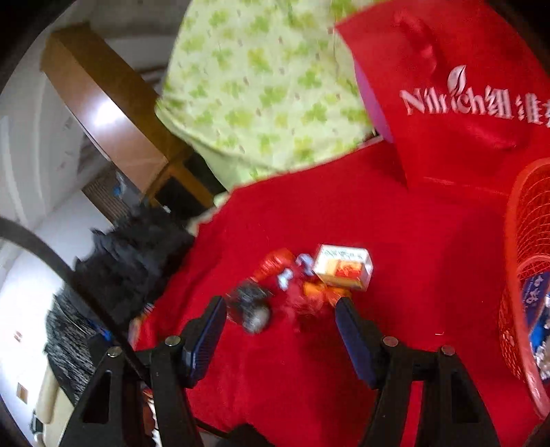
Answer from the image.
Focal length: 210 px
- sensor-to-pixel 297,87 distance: 75 centimetres
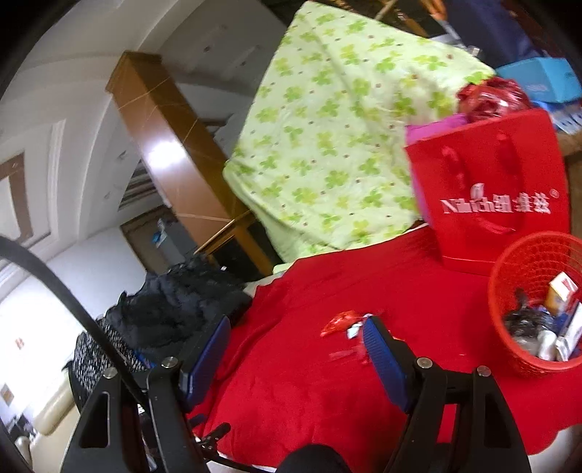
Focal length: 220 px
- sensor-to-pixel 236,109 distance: 339 centimetres
